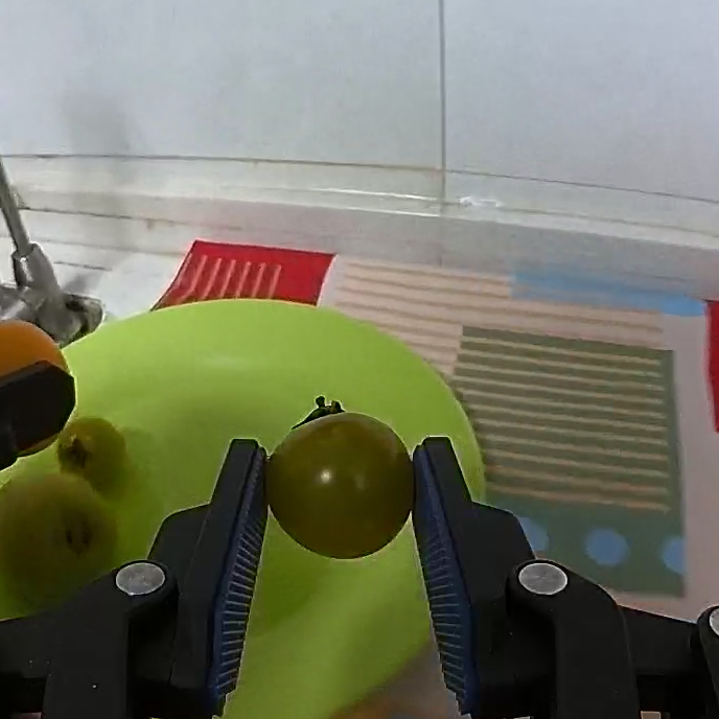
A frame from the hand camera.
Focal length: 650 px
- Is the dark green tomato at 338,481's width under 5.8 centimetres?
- Yes
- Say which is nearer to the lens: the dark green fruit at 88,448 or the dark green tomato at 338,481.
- The dark green tomato
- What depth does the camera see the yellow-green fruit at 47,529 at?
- 18.3 centimetres
